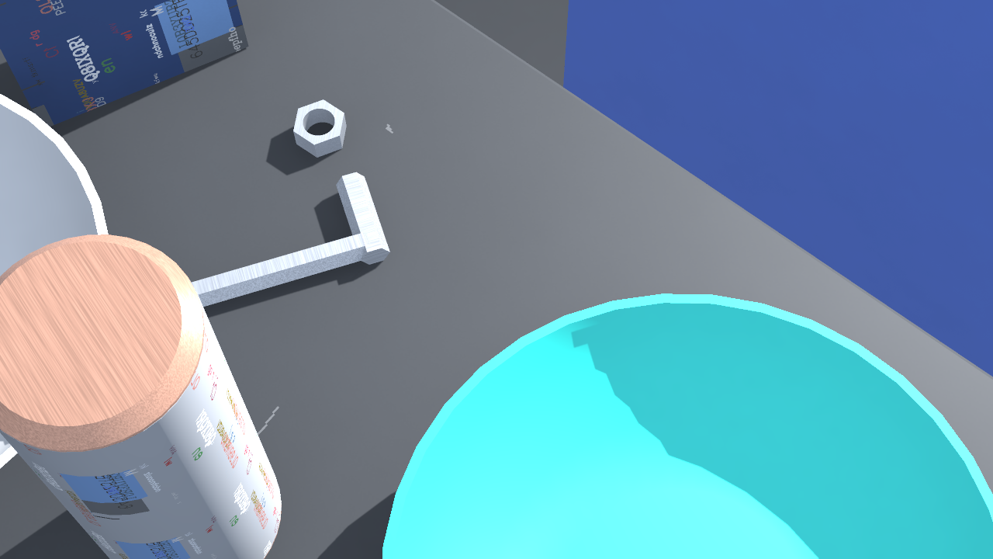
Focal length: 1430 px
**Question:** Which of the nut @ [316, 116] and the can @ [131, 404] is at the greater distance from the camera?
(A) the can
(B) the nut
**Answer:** B

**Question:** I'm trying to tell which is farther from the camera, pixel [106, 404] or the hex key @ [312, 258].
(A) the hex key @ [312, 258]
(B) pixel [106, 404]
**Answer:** A

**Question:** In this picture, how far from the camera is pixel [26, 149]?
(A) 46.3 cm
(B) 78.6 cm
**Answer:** A

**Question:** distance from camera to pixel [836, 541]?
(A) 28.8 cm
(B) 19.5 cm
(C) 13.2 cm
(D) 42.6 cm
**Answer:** D

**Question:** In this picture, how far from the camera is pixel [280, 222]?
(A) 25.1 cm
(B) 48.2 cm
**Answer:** B

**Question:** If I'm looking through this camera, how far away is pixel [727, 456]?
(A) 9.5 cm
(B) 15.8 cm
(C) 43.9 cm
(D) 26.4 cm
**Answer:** C

